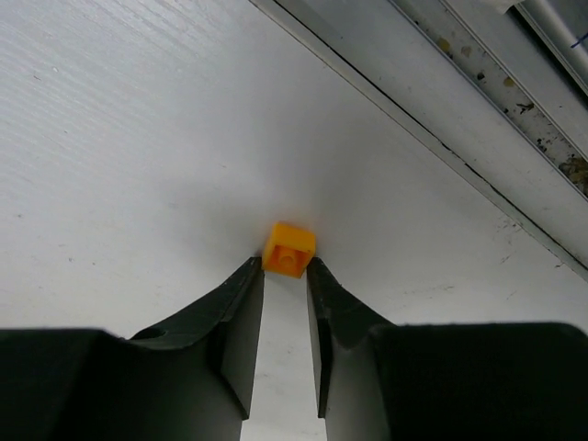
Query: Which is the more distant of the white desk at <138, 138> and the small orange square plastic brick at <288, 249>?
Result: the small orange square plastic brick
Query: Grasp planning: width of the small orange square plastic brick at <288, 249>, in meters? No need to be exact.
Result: 0.02 meters
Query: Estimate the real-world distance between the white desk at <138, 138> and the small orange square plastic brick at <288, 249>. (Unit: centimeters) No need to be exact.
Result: 6 centimeters
